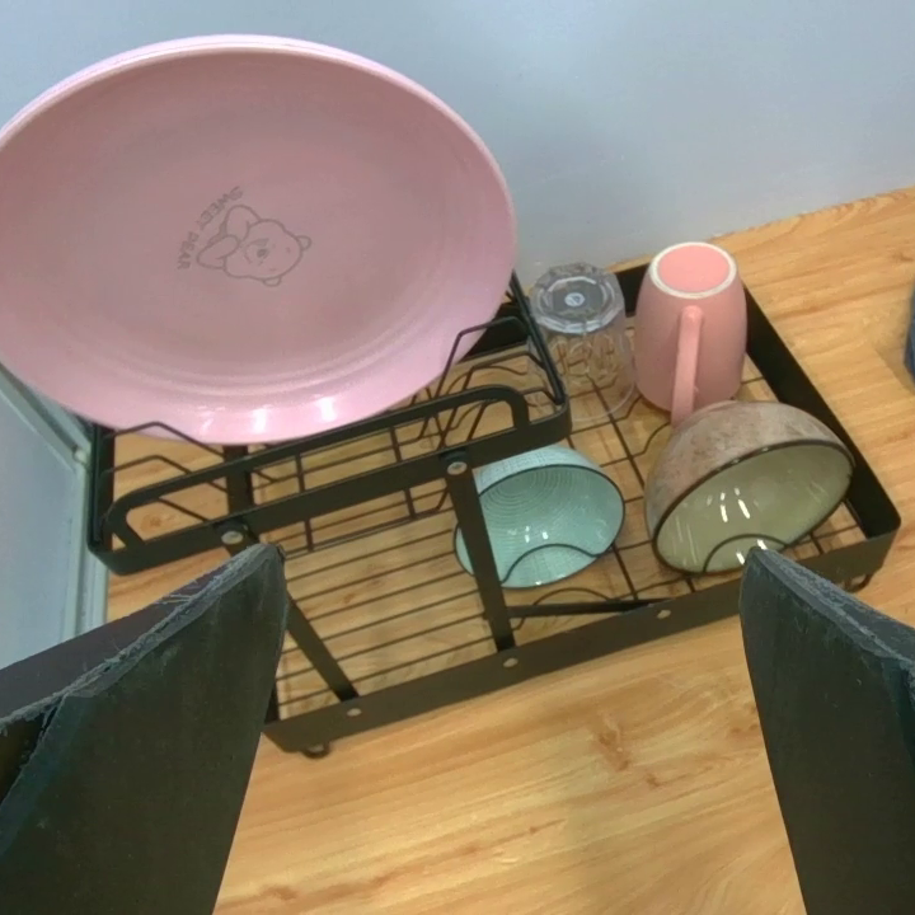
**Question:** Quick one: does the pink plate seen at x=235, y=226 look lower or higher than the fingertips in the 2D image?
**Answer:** Higher

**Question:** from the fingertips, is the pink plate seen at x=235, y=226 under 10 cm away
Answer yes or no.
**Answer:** No

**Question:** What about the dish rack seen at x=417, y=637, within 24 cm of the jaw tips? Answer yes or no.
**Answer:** No

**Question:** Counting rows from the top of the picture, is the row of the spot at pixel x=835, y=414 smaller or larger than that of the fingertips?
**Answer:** Smaller

